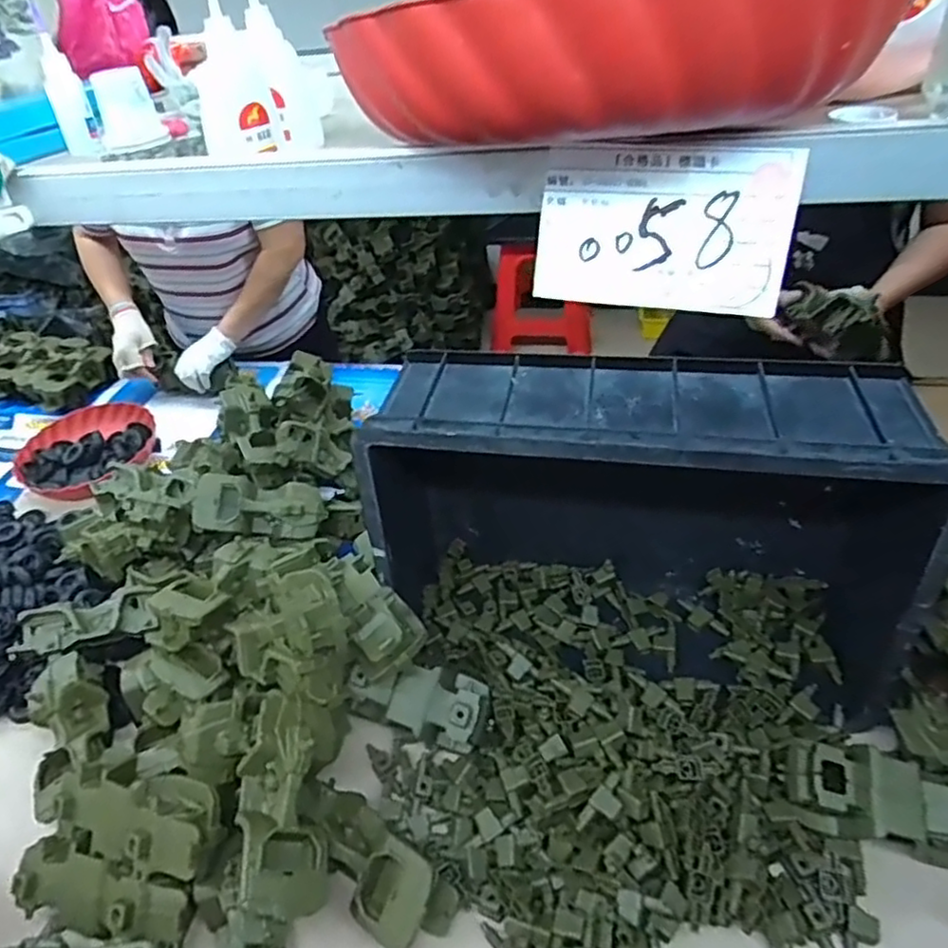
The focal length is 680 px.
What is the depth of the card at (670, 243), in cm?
29.2
